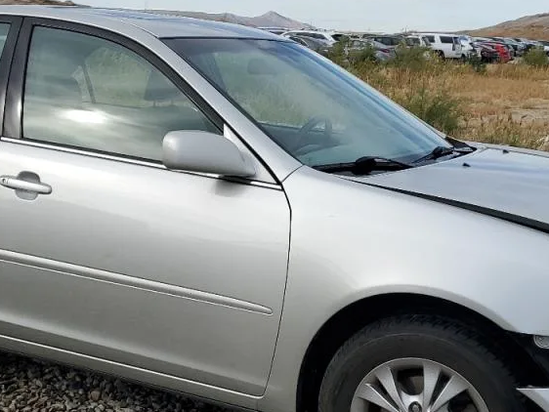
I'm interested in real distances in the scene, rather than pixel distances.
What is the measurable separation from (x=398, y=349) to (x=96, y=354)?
48.4 inches

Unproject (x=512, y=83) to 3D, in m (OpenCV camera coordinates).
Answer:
(6.91, -3.53, 29.51)

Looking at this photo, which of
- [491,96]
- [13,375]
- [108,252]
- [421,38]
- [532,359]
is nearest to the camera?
[532,359]

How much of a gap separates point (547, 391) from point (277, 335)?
89cm

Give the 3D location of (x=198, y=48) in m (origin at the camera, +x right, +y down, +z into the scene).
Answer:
(-0.30, -0.61, 3.90)

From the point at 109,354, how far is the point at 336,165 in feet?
3.64

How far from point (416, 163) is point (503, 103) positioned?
64.2ft

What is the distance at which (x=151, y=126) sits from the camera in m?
3.65

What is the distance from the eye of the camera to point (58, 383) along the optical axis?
14.5 ft

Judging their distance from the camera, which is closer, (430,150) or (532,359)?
(532,359)

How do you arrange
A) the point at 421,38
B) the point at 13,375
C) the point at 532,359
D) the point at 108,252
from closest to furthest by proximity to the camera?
the point at 532,359 → the point at 108,252 → the point at 13,375 → the point at 421,38

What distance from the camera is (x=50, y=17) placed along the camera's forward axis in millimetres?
4046

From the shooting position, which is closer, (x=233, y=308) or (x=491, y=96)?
(x=233, y=308)

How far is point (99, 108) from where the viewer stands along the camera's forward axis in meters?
3.79

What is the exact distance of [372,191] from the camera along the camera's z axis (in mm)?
3295

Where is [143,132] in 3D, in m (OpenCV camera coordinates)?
(-0.49, -0.27, 3.65)

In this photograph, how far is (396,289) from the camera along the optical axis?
3117mm

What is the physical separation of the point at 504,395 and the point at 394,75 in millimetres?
18541

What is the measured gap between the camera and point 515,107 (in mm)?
21975

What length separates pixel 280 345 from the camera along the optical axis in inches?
131

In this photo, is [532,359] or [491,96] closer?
[532,359]

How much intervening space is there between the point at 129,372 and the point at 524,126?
45.8 ft

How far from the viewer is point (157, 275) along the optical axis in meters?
3.47
